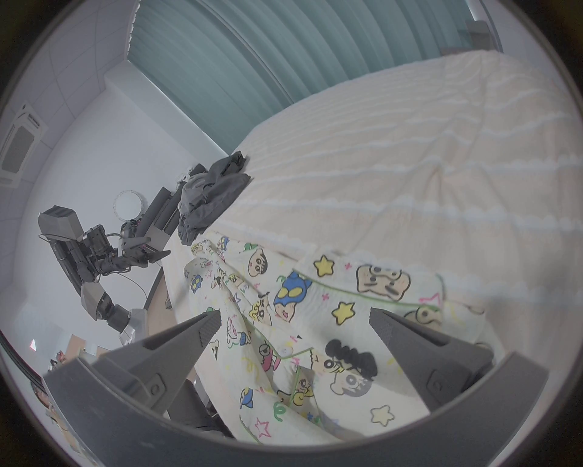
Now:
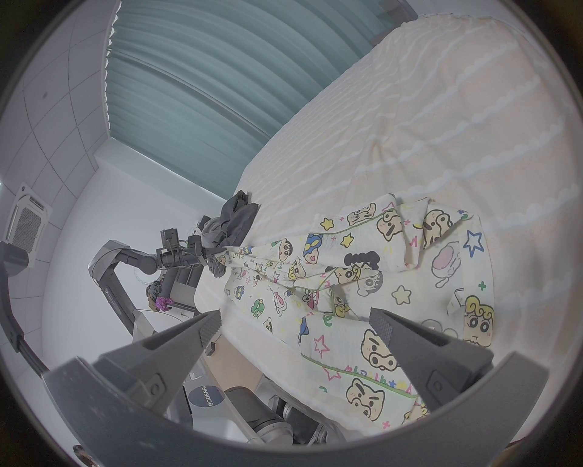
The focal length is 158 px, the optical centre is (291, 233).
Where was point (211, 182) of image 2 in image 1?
[216, 131]
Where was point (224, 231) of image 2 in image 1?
[205, 195]
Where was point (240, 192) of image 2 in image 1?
[238, 154]
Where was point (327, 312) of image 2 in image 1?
[282, 393]
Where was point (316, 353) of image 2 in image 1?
[256, 430]
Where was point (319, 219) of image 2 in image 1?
[315, 254]
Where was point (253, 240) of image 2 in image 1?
[229, 222]
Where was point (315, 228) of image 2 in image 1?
[304, 267]
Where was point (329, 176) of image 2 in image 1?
[351, 183]
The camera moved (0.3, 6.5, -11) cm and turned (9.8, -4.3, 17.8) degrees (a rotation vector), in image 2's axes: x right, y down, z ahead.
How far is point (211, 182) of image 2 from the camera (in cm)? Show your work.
In image 1: (216, 131)
Lens distortion: too large to triangulate
Estimated depth ≈ 241.4 cm
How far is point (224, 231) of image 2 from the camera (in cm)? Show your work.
In image 1: (205, 195)
Lens distortion: too large to triangulate
Estimated depth ≈ 73.3 cm
